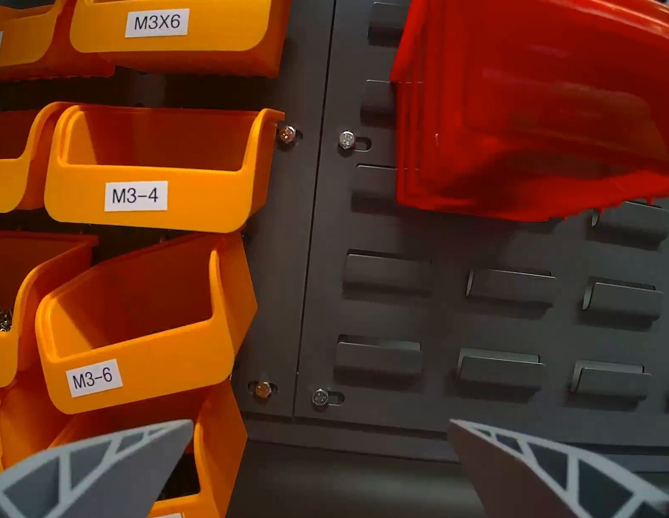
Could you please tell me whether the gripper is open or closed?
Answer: The gripper is open, with its two fingers spread well apart.
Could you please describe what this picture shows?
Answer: A gripper's two grey fingers are in front of a dark louvred panel, with labelled yellow-orange bins on the left and a red bin at the upper right.
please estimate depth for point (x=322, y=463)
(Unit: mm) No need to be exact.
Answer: 235 mm.
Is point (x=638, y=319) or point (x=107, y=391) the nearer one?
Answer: Point (x=107, y=391).
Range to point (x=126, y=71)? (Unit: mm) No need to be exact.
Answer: 251 mm.
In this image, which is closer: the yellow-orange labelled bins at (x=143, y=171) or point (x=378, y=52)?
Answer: The yellow-orange labelled bins at (x=143, y=171).
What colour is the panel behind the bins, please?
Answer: Dark grey
